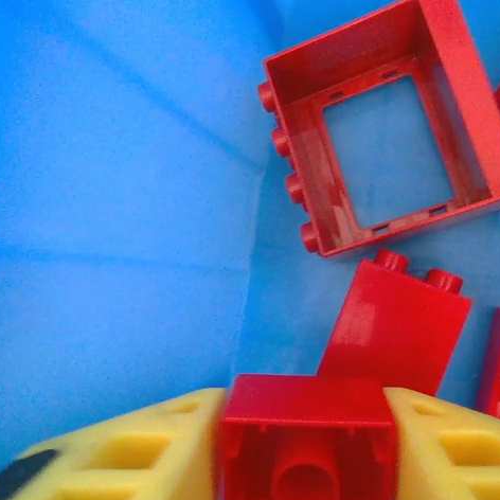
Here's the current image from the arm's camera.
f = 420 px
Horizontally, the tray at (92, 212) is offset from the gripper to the left.
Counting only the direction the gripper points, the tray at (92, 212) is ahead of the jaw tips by 9 mm.
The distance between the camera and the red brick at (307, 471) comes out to 76 mm.
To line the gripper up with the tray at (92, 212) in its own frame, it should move 42 mm to the left and 44 mm up.
